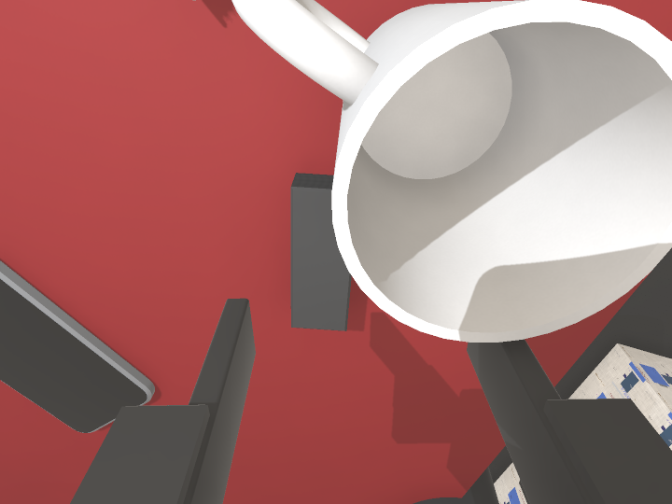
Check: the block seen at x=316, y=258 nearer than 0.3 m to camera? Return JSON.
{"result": true}
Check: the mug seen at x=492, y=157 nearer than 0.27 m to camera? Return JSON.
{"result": true}
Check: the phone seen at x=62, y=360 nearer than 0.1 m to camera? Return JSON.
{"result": false}
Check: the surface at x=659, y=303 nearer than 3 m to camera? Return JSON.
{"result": true}
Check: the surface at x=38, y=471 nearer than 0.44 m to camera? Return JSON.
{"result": true}
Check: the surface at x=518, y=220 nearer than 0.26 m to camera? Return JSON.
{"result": true}
